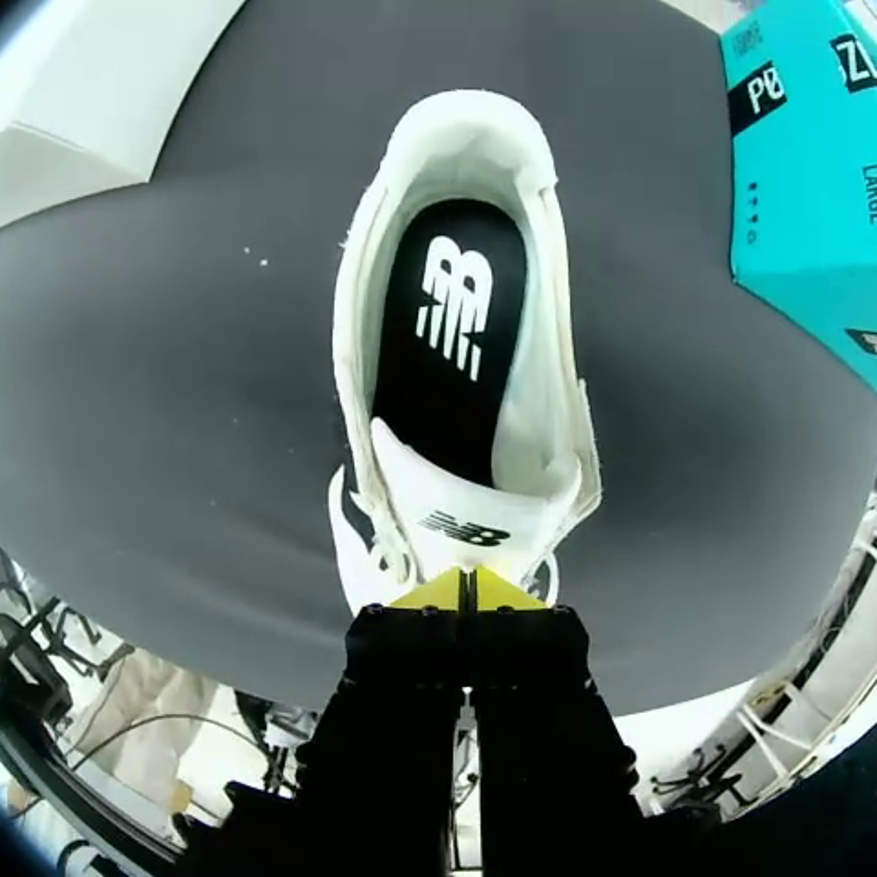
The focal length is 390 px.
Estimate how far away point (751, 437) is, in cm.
24.1
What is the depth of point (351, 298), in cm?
11.7
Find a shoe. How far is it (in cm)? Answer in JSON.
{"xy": [461, 393], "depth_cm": 19.7}
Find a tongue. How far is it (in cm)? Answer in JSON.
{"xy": [457, 521], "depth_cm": 10.3}
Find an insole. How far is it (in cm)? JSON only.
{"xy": [454, 306], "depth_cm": 18.6}
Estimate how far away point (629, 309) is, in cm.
20.9
